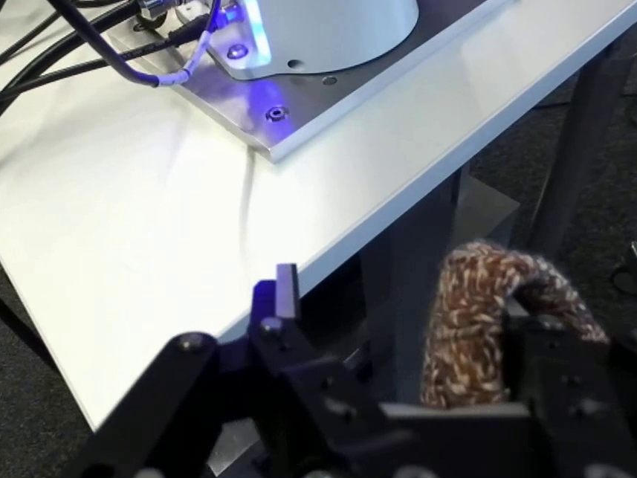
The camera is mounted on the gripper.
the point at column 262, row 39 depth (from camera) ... 14.3 inches
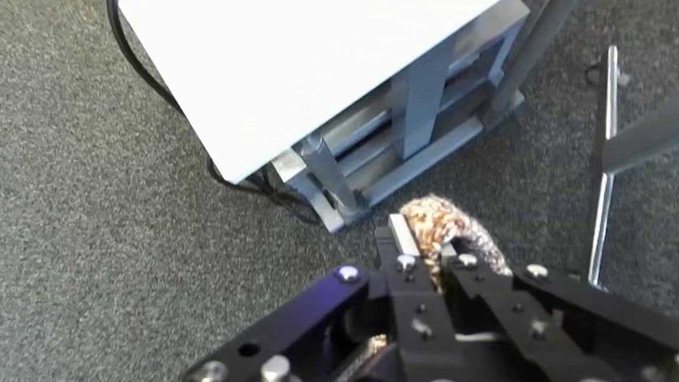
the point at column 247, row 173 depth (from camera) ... 15.3 inches
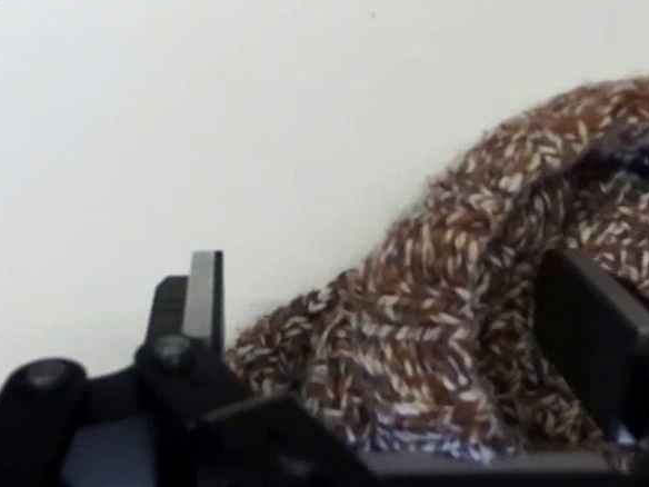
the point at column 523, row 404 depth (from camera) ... 6.9 inches
